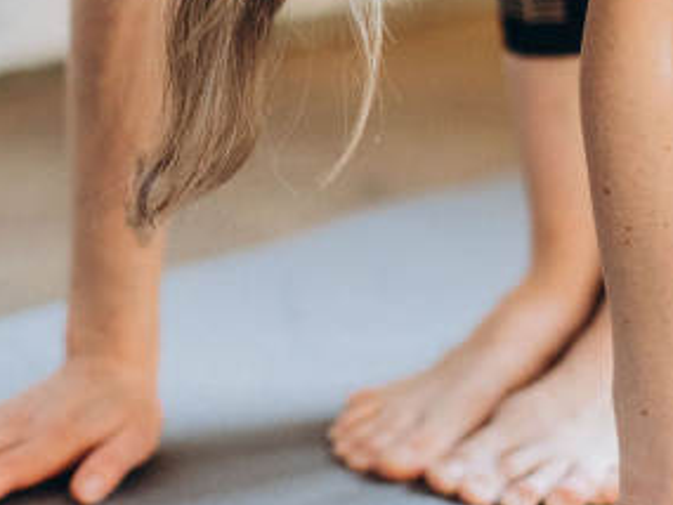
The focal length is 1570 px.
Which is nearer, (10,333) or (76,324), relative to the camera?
(76,324)

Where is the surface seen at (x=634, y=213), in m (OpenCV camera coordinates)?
(0.16, -0.02, 0.83)

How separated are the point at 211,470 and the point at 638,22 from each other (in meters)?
0.45

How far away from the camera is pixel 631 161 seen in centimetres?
82

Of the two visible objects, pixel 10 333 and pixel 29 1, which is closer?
pixel 10 333

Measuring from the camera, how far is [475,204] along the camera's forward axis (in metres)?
1.67

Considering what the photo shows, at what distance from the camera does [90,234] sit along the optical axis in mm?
1045

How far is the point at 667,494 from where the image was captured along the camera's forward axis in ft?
2.83

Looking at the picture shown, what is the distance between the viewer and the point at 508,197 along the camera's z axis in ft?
5.58

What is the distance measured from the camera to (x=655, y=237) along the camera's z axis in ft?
2.71

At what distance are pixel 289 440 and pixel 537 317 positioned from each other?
8.2 inches

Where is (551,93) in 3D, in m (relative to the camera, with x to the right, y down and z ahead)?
(0.16, -0.12, 1.17)

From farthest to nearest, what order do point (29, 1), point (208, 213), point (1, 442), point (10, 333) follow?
point (29, 1) → point (208, 213) → point (10, 333) → point (1, 442)

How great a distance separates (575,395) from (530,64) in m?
0.25

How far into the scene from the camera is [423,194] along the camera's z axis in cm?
172

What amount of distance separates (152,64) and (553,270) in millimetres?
359

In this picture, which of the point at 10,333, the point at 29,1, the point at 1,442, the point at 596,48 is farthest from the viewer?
the point at 29,1

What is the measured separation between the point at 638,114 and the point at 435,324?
21.9 inches

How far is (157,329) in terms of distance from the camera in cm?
109

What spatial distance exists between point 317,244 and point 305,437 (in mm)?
415

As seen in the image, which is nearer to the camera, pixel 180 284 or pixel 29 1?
pixel 180 284

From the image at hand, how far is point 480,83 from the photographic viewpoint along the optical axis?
2208 millimetres

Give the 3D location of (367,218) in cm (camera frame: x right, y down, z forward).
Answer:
(3, -4, 161)
